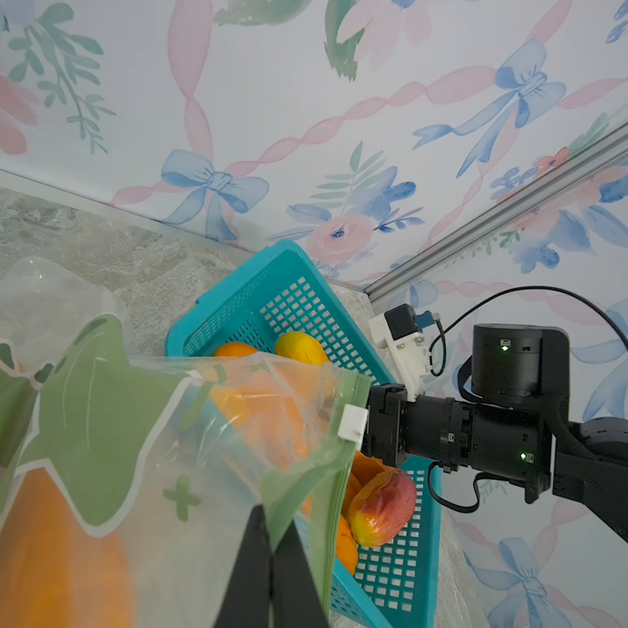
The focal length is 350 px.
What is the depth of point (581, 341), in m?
0.588
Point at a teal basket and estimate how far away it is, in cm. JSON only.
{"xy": [274, 297], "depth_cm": 49.0}
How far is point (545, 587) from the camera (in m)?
0.589
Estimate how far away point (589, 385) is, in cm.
57.6
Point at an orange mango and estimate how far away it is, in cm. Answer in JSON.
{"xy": [382, 506], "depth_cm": 36.9}
